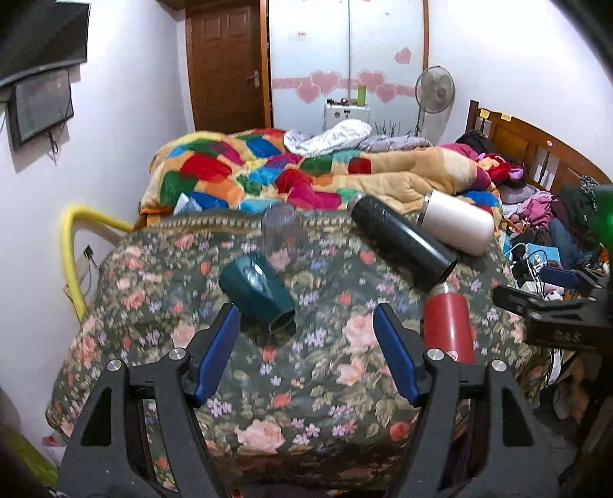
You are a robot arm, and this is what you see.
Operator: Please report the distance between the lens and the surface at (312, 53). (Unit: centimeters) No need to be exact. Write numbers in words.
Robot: one hundred fifty-one centimetres
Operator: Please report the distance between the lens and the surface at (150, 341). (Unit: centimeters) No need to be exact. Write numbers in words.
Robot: twenty-nine centimetres
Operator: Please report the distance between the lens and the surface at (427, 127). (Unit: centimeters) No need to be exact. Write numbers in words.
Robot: one hundred eighty-eight centimetres
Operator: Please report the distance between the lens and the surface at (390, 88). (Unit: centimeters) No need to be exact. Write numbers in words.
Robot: one hundred seventy-two centimetres
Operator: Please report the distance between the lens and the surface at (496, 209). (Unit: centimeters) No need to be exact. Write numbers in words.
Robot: sixty-one centimetres
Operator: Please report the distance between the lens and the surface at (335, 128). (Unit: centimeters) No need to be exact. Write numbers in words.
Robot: one hundred one centimetres
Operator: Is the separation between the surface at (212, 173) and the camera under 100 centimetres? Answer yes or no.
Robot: yes
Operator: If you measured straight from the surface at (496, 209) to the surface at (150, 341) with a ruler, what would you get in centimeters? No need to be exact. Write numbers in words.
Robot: one hundred centimetres
